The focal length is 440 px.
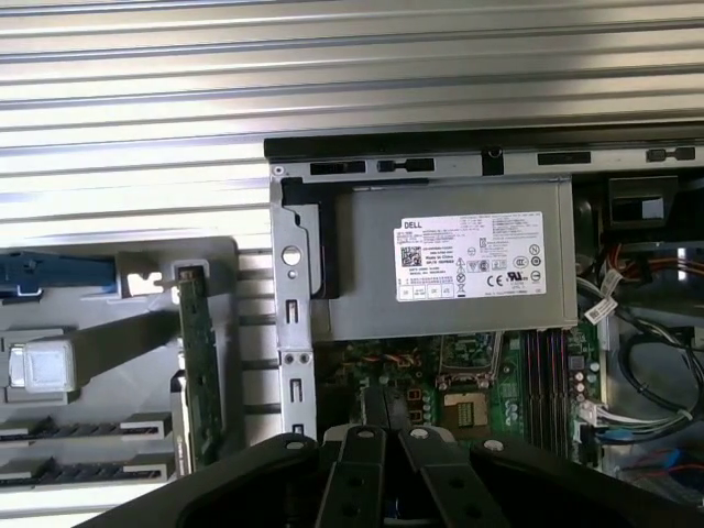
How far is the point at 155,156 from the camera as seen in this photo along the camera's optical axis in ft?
1.234

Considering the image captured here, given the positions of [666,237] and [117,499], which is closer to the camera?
[666,237]

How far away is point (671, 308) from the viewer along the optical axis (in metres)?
0.322

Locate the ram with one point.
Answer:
(198, 369)

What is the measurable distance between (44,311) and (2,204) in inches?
4.05

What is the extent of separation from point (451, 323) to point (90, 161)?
1.120 ft

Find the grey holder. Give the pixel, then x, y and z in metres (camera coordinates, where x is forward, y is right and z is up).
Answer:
(133, 331), at (0.321, -0.163, -0.047)

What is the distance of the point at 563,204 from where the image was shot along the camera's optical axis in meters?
0.224

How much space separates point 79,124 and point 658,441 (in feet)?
1.897

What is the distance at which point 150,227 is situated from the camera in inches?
14.84

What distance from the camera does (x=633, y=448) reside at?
383 millimetres

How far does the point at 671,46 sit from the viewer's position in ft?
1.233

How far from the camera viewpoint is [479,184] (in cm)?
22.3

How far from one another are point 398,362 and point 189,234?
21.0 centimetres

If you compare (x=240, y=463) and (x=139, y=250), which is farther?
(x=139, y=250)

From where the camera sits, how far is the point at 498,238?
0.735ft

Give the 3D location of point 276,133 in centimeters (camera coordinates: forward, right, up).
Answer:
(37.6, -6.6, 11.7)

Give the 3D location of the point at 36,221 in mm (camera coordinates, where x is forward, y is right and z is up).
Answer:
(377, -277, 41)
